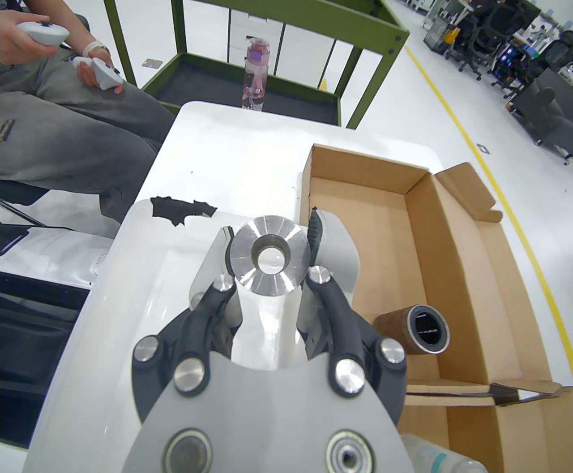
Q1. Between pixel (57, 332) and the pink bottle at (255, 74), how much farther out is the latter? I need it in centimetres.
A1. 17.9 cm

Q2. What depth does the camera see pixel (425, 99) at? I need it in centimetres.
A2. 207.3 cm

Q3. Pixel (354, 86) or the sleeve at (414, 329): which one is nearer the camera?
A3. the sleeve at (414, 329)

Q4. Tell me how far into the scene pixel (155, 117) sits, measured from the camera. I need it in centimetres.
A4. 53.6 cm

Q5. From where this photo was taken, how far away is pixel (456, 193)? I need it in centimetres.
A5. 39.0 cm

